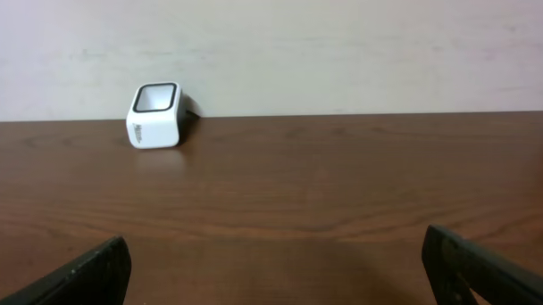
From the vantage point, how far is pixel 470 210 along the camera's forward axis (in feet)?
1.098

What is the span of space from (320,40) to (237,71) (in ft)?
0.552

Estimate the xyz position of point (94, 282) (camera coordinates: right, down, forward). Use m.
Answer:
(-0.048, 0.035, 0.077)

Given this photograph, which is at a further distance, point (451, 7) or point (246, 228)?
point (451, 7)

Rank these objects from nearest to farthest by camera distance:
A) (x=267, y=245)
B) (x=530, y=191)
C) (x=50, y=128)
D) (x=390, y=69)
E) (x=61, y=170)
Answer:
(x=267, y=245)
(x=530, y=191)
(x=61, y=170)
(x=390, y=69)
(x=50, y=128)

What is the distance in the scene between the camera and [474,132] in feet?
1.632

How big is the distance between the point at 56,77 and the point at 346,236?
2.173 feet

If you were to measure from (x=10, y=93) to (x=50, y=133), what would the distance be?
16.8cm

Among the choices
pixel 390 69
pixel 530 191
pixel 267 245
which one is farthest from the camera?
pixel 390 69

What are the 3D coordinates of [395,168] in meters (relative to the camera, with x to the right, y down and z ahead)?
(0.177, 0.024, 0.415)

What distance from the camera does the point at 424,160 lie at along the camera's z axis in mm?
429

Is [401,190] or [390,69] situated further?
[390,69]

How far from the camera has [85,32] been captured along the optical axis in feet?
1.826

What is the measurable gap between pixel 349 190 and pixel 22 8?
681 mm

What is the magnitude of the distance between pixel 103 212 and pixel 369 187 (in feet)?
1.134

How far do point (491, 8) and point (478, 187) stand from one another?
1.063 feet

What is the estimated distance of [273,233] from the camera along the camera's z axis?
12.67 inches

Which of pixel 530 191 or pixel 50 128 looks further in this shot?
pixel 50 128

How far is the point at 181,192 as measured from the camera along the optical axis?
396mm

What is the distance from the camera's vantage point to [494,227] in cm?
31.2

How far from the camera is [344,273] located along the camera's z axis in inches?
10.77

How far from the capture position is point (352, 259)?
0.286m

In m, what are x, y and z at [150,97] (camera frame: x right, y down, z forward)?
(-0.220, -0.100, 0.523)
